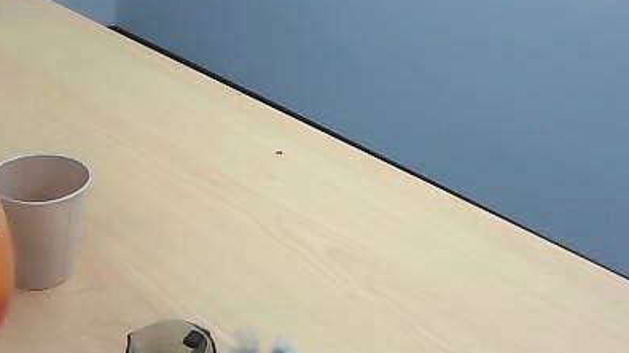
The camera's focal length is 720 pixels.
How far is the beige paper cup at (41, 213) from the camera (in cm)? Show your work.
Real size: about 11.0 cm
Edges: (41, 153), (41, 288)
Size in the image = 288 - 153 = 135 px
Depth = focal length * real size / size in the image = 720 * 11.0 / 135 = 58.7 cm
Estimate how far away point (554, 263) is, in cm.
74.6
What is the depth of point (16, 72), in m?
0.941
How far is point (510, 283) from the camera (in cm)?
70.4
